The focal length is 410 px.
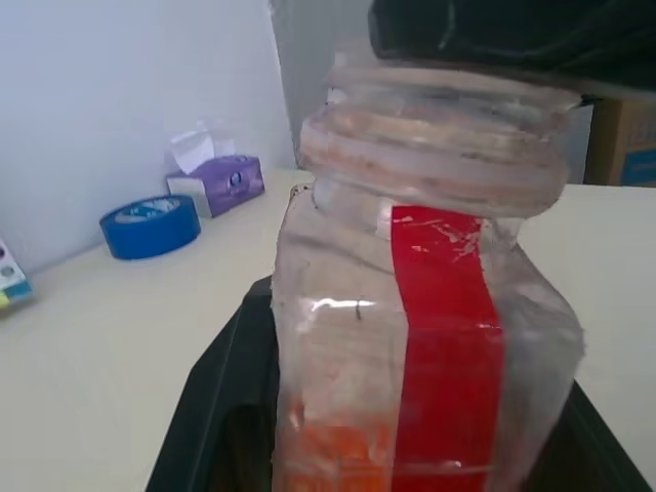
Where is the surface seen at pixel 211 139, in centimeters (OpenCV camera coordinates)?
(-18.4, -16.9, 63.6)

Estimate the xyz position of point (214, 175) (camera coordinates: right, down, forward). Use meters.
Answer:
(-0.168, -0.105, 0.596)

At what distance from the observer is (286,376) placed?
6.1cm

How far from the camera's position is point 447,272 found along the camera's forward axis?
0.059m

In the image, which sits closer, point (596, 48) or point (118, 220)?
point (596, 48)

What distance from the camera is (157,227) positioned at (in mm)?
493

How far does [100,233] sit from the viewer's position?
0.561 m

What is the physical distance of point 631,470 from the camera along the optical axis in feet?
0.182

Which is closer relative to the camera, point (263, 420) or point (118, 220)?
point (263, 420)

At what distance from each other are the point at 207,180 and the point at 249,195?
0.079 metres

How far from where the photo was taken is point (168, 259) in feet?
1.598

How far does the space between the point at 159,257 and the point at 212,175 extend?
0.525 ft

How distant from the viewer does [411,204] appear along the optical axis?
61 mm

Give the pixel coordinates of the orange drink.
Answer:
(328,457)

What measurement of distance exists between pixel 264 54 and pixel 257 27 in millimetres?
48

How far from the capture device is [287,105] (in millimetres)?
815

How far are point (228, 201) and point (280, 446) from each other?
1.900ft
